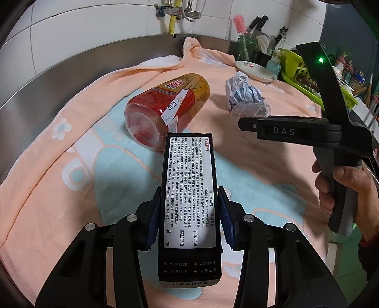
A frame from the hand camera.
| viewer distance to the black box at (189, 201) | 10 cm. |
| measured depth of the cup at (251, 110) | 22 cm. |
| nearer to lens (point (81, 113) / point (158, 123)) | Point (158, 123). |
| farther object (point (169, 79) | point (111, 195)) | Point (169, 79). |
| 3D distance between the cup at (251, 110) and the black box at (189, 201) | 18 cm. |
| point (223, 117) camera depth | 26 cm. |
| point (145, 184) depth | 15 cm. |
